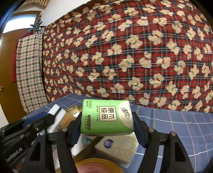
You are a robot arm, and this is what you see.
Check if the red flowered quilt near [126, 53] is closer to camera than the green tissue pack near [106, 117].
No
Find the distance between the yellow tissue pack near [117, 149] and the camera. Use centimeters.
About 15 centimeters
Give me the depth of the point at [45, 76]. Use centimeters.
About 75 centimeters
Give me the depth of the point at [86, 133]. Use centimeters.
About 8 centimeters
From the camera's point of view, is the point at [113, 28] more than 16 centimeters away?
Yes
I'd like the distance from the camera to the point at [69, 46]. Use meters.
About 0.48 meters
